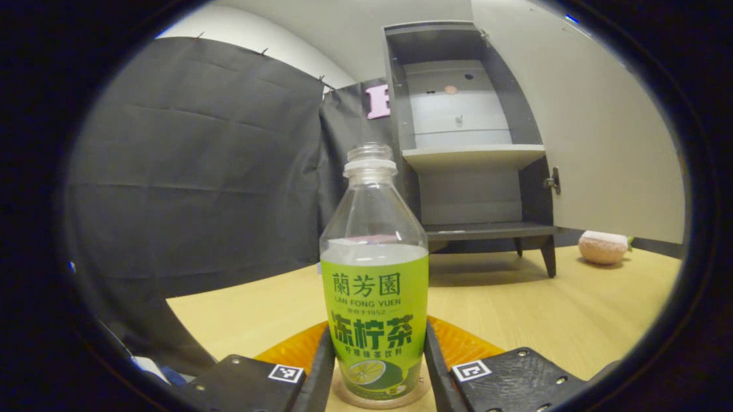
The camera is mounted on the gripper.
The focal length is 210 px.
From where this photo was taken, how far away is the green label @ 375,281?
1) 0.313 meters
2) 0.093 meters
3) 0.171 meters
2)
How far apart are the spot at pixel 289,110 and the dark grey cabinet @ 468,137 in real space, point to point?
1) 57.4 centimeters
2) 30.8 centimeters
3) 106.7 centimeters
3)
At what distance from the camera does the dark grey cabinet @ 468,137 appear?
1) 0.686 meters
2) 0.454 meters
1)
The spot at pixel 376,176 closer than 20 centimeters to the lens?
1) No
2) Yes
2)
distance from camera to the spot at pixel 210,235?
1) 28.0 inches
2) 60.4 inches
1)
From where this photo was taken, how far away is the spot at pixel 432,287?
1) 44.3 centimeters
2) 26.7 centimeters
1)
